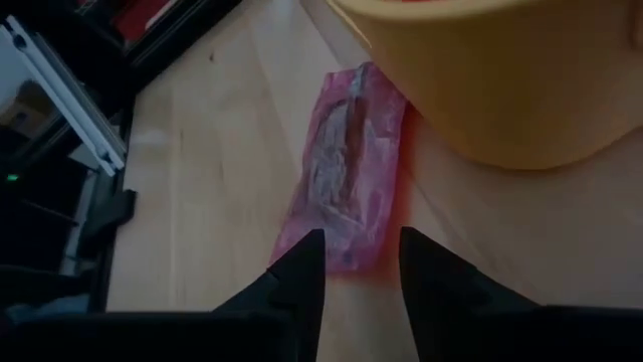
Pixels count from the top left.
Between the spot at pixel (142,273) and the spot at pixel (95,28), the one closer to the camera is the spot at pixel (142,273).
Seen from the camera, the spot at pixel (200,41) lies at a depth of 32.2 cm.
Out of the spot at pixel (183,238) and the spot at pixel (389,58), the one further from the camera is the spot at pixel (183,238).
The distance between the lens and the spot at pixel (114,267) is 22.0 cm.
